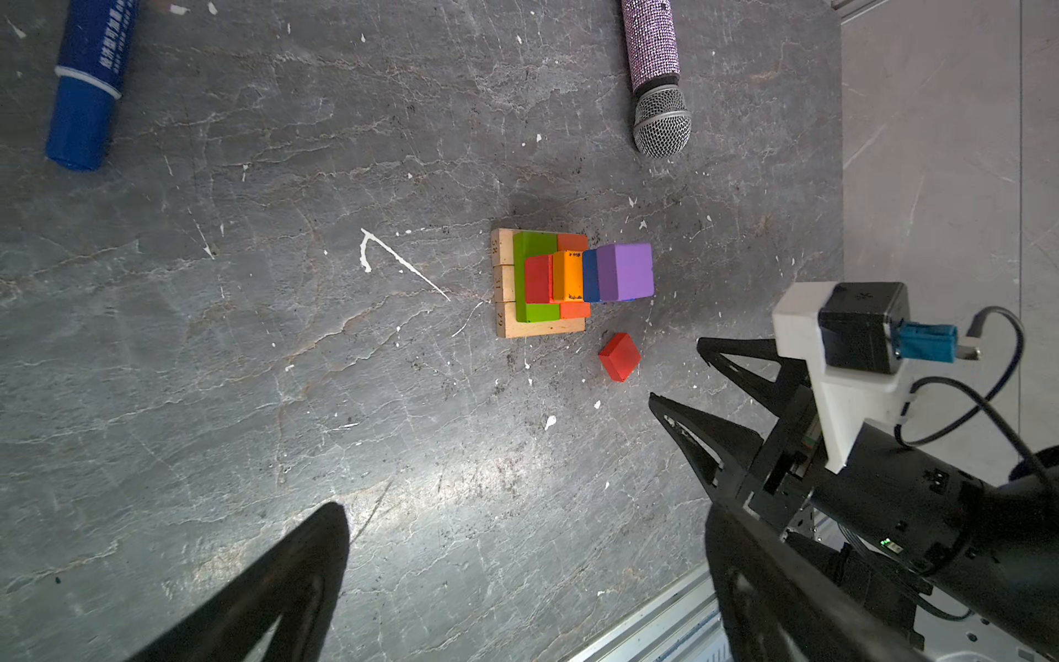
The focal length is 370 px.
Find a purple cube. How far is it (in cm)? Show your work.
Position in the image: (623, 260)
Opposite edges: (598, 274), (652, 270)
Size in pixels = √((652 - 598)² + (274 - 270)²) = 54 px
True size ≈ 3.3 cm
Depth = focal length × true size / size in pixels = 370 × 3.3 / 54 = 22.6 cm
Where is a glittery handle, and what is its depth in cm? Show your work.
Position in the image: (652, 44)
Opposite edges: (626, 45), (675, 39)
Size in pixels = √((675 - 626)² + (45 - 39)²) = 49 px
True size ≈ 4.1 cm
Depth = focal length × true size / size in pixels = 370 × 4.1 / 49 = 31.0 cm
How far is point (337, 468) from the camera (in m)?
0.225
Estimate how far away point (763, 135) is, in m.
0.485
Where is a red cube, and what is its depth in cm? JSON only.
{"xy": [619, 357], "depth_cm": 33.0}
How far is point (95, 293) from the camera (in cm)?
17.2
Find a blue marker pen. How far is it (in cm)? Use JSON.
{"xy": [97, 37], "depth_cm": 15.8}
